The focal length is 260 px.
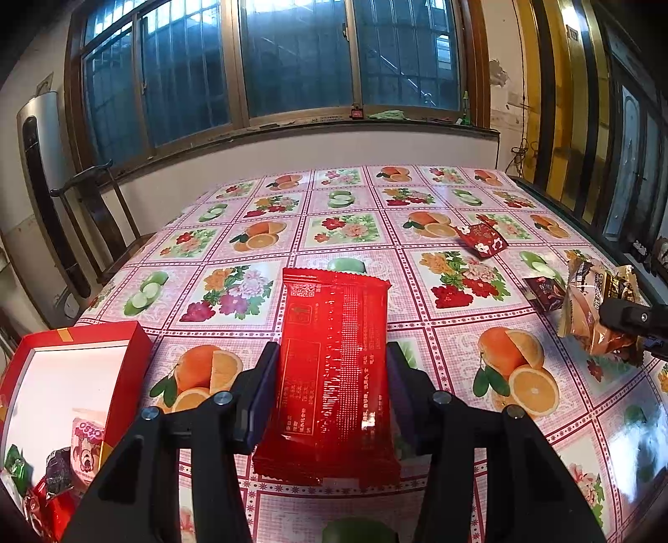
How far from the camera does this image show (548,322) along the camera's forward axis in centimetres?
17.7

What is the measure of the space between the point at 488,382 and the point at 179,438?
0.605 feet

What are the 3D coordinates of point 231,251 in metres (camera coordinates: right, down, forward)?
(-0.136, -0.039, 0.325)

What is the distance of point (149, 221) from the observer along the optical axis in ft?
4.291

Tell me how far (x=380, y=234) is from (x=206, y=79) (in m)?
1.529

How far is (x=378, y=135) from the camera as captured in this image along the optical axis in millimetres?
1096

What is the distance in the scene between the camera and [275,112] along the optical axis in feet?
3.708

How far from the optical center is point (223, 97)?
1.083 meters

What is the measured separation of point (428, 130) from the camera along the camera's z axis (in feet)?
3.499

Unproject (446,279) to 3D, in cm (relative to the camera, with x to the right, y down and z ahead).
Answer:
(11.4, -0.1, 24.0)

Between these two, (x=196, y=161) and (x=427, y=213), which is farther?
(x=196, y=161)

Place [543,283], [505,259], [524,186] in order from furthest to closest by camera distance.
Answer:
1. [524,186]
2. [505,259]
3. [543,283]

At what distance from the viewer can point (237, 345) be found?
0.646ft

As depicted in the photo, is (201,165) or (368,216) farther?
(201,165)

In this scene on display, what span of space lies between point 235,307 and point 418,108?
1.373 metres

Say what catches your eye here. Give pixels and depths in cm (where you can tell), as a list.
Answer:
- dark rail [585,226]
- red box [63,376]
- flowered tablecloth [259,234]: 35.4 cm
- wooden chair [96,209]
- small dark packet [545,293]: 18.4 cm
- red flowered packet [482,240]: 27.1 cm

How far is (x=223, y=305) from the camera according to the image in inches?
9.40

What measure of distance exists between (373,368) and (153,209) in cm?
169.0
